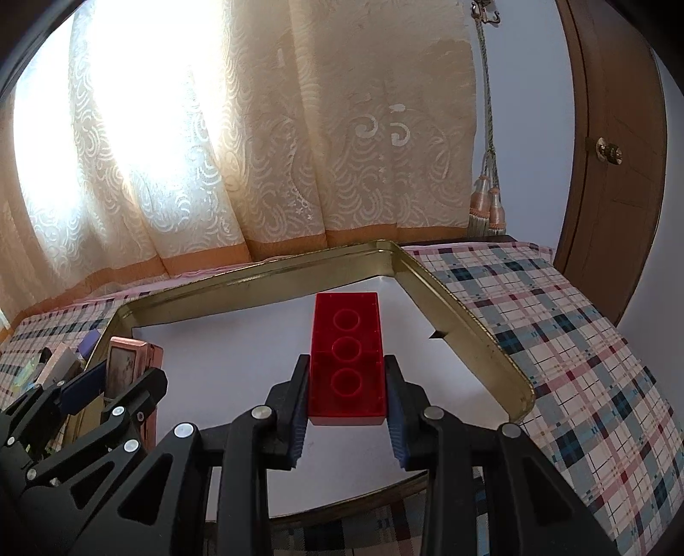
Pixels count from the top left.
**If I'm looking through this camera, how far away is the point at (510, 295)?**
24.4 centimeters

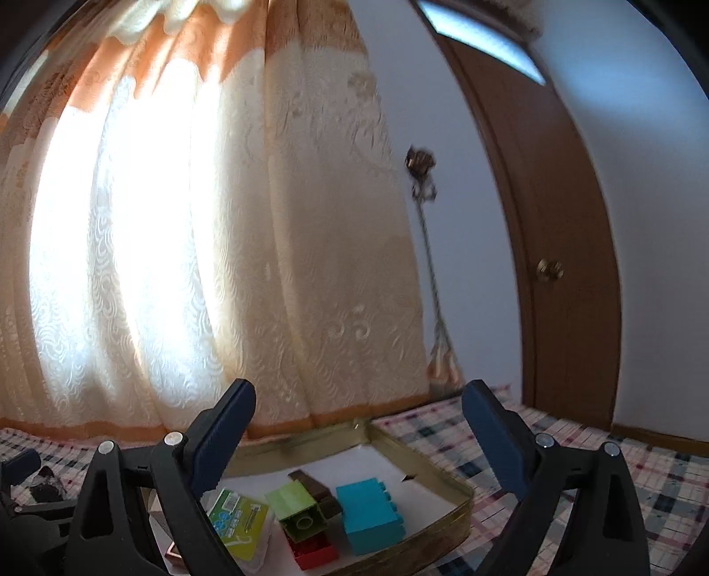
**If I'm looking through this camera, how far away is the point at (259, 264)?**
35.9 centimeters

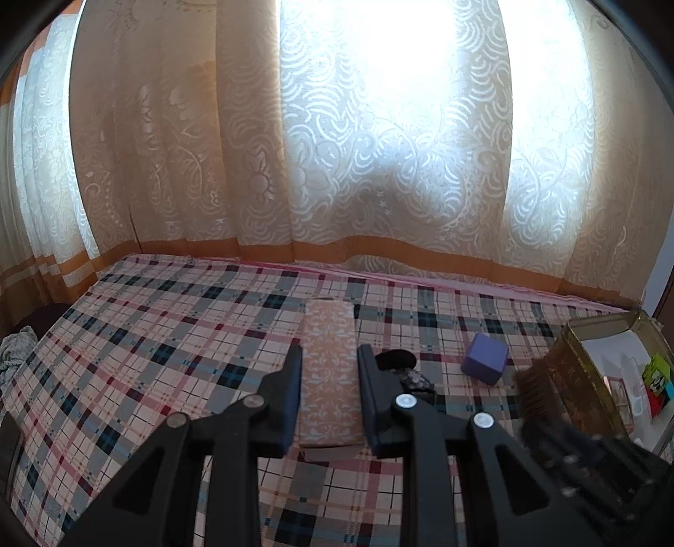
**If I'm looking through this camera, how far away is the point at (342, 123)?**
24.3 centimeters

